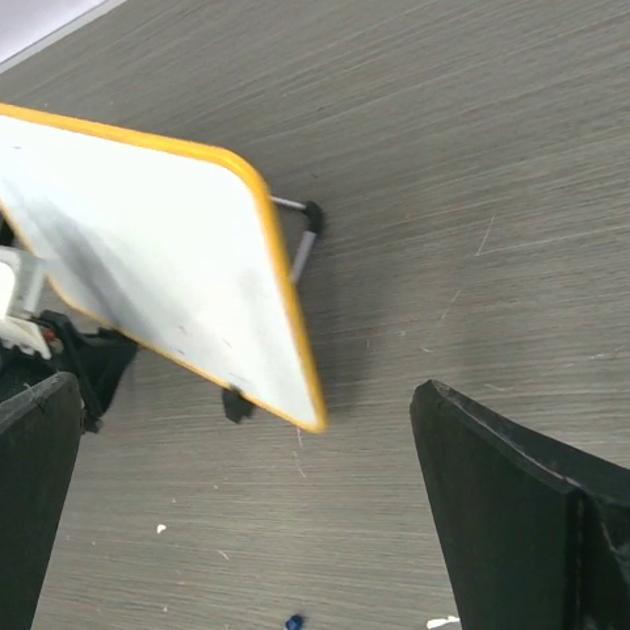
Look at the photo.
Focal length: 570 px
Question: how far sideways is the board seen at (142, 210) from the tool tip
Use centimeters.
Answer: Left: 5.8 centimeters.

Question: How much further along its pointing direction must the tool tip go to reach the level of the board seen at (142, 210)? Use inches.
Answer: 6.3 inches.

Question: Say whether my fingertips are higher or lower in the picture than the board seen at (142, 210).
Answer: Lower.

